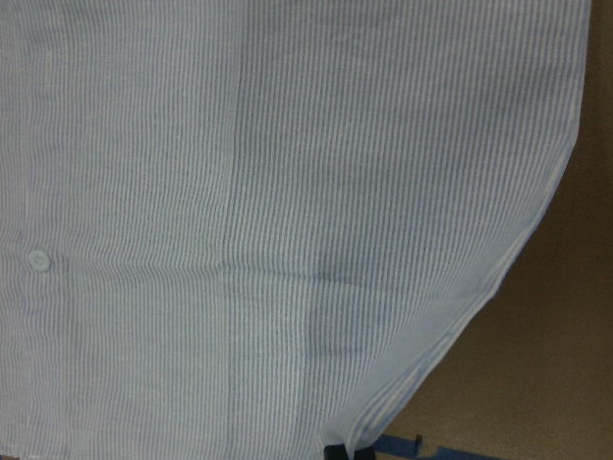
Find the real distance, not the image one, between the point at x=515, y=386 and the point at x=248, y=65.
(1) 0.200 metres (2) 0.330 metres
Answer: (1)
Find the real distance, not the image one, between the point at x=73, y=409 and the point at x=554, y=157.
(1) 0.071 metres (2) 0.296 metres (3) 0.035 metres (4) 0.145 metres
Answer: (2)
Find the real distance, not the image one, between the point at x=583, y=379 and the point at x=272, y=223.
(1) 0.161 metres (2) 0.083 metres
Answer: (1)
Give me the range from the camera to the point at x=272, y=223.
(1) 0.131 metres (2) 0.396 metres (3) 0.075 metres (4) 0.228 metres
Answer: (4)
